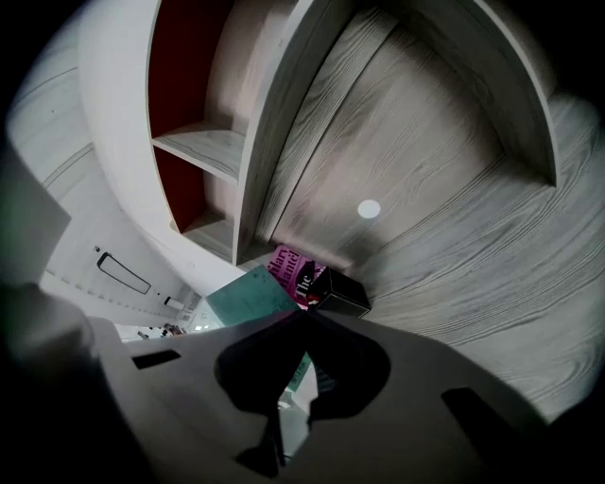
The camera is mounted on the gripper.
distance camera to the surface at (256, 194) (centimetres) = 25.1
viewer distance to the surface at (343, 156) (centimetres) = 22.5
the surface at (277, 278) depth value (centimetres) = 39.9
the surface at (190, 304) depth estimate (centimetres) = 343.0
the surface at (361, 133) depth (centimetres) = 18.9
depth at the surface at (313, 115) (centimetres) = 18.0
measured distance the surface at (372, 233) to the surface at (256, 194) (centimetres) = 27.6
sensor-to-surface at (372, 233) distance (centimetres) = 33.2
